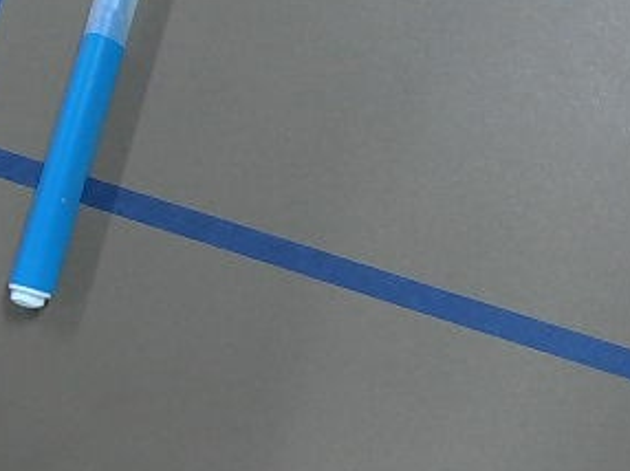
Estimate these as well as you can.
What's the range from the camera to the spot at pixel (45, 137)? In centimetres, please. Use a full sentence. Seen from the camera, the spot at pixel (45, 137) lies at a depth of 36.3 cm.
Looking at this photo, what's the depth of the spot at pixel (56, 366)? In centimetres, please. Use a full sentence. Relative to the camera, the spot at pixel (56, 366) sits at a depth of 35.1 cm.
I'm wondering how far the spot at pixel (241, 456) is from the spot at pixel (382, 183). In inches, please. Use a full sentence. Measured point to point, the spot at pixel (382, 183) and the spot at pixel (241, 456) are 4.2 in apart.
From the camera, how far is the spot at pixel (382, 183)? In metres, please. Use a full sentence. The range from the camera to the spot at pixel (382, 183) is 0.361 m.
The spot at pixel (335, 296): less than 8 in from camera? Nope
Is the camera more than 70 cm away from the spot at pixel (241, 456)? Nope
